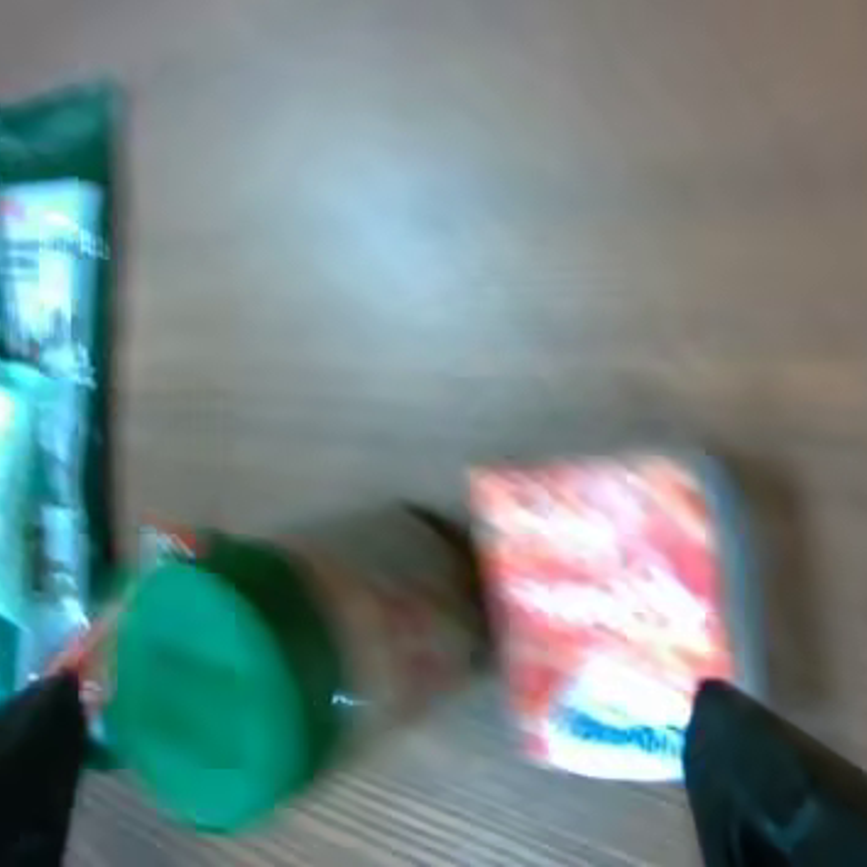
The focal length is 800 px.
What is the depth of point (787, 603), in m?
0.182
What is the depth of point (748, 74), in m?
0.178
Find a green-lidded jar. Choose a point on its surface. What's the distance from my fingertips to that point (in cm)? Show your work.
Where the fingertips would meet: at (382, 716), depth ≈ 9.5 cm
Green-lidded jar: at (302, 635), depth ≈ 17.5 cm
Ahead = object depth - fingertip depth = 17.5 - 9.5 = 8.0 cm
Right of the fingertips ≈ -1.8 cm
Down from the fingertips ≈ 1.1 cm
Straight-line distance = sqrt(ahead^2 + right^2 + down^2) = sqrt(8.0^2 + (-1.8)^2 + 1.1^2) = 8.3 cm
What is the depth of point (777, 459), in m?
0.181
